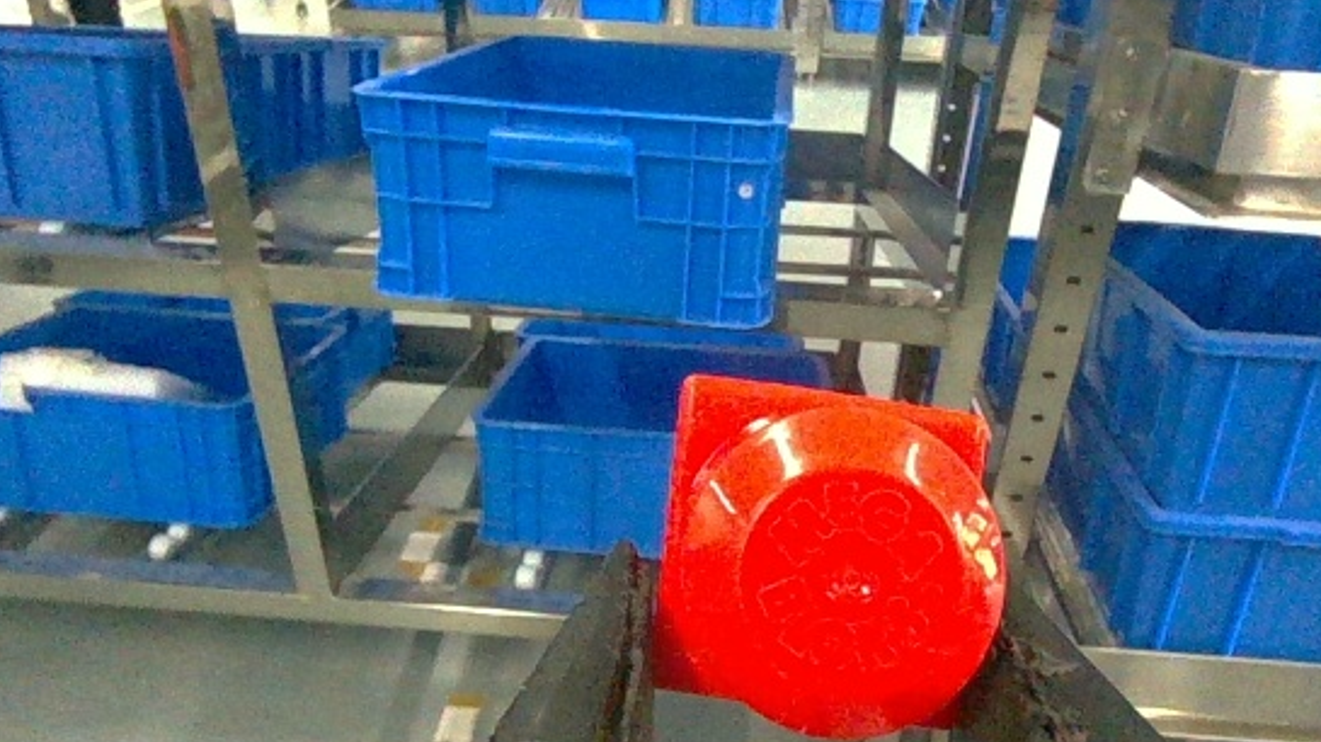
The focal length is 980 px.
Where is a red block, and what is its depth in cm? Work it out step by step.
Pixel: (825, 558)
Edges: (663, 544), (1008, 583)
Size in pixels = √((1008 − 663)² + (583 − 544)²) = 347 px
True size ≈ 3.0 cm
Depth = focal length × true size / size in pixels = 980 × 3.0 / 347 = 8.5 cm
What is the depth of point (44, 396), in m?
1.13
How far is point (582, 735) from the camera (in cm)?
7.1
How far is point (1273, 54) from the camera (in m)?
0.66
